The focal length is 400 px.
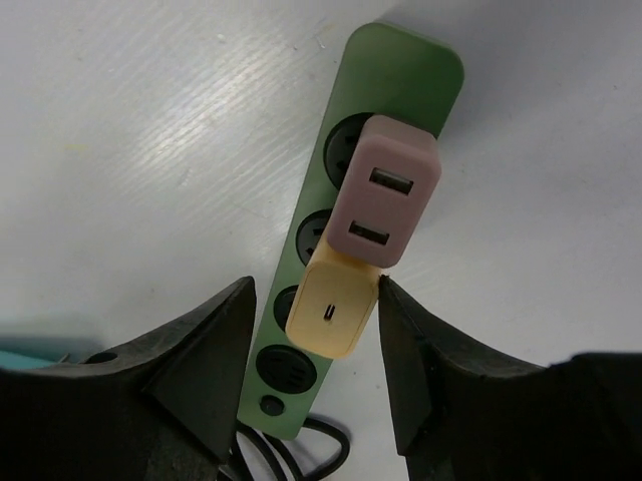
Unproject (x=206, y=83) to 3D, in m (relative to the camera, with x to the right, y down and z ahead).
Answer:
(-0.056, -0.071, 0.180)

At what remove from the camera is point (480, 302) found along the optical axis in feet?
0.749

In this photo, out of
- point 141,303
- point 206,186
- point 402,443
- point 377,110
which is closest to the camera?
point 402,443

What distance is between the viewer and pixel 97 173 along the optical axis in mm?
209

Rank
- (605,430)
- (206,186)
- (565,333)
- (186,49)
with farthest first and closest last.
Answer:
(565,333)
(206,186)
(186,49)
(605,430)

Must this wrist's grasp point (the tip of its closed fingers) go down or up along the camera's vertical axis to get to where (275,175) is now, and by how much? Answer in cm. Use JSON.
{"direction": "up", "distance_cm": 5.0}

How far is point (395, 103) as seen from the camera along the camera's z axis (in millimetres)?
149

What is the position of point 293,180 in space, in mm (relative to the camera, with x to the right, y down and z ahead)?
(-18, -29, 201)

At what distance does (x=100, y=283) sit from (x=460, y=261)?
0.221 m

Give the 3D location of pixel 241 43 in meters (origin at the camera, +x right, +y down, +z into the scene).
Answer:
(-0.038, -0.085, 0.171)

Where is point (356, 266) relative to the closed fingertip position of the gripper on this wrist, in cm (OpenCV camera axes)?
(1.5, -0.8, -0.6)

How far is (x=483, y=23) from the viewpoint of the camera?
15.8 cm

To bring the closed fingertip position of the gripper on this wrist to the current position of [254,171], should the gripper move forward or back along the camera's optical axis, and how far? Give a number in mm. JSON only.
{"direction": "forward", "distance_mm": 51}

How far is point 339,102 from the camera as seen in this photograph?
153 mm

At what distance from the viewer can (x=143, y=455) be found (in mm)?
68

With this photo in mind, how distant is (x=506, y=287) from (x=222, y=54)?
0.622 ft

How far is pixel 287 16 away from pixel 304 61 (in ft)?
0.062

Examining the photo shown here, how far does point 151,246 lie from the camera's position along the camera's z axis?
0.230m

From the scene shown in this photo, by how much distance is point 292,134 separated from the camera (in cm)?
18.9

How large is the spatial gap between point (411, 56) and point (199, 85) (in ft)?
0.324

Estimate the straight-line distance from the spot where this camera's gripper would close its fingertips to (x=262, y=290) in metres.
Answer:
0.097

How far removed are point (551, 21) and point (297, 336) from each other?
16.2 centimetres

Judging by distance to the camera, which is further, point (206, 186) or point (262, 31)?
point (206, 186)

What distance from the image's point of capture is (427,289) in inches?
8.93

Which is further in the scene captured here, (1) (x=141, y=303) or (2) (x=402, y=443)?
(1) (x=141, y=303)

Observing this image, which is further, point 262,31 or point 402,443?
point 262,31

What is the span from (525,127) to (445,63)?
61mm
